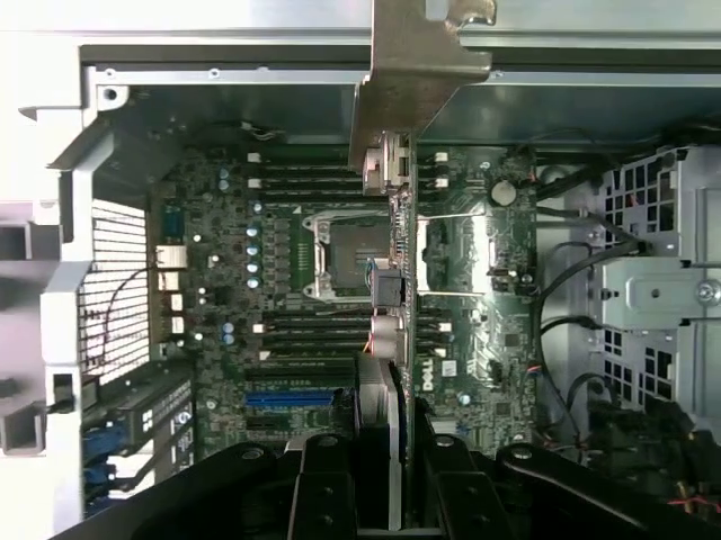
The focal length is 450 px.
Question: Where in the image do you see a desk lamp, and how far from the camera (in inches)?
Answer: No desk lamp in this image.

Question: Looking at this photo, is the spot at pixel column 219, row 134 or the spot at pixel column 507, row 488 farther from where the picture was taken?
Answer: spot at pixel column 219, row 134

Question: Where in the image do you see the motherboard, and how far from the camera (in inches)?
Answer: column 282, row 258, 14.2 in

